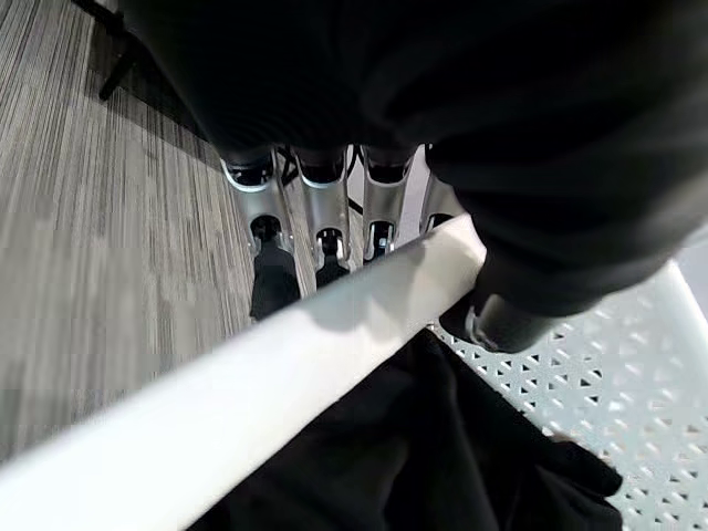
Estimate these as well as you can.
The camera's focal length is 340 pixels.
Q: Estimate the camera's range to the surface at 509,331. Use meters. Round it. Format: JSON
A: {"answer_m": 0.10}
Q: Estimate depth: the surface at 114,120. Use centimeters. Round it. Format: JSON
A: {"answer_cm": 102}
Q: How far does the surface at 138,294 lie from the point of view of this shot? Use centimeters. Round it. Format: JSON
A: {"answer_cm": 83}
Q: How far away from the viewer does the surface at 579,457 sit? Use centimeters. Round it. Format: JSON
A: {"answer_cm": 19}
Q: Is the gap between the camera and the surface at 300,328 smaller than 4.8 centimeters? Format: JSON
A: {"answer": false}
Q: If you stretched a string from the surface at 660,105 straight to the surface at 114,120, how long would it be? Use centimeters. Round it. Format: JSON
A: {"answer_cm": 133}
